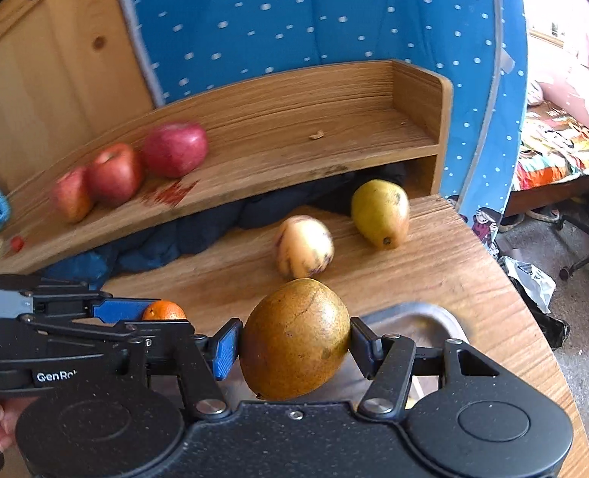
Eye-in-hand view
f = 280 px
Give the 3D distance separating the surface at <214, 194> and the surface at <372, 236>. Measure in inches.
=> 5.8in
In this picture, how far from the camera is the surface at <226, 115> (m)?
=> 0.299m
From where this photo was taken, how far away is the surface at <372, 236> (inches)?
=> 9.4in
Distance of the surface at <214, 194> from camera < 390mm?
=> Yes
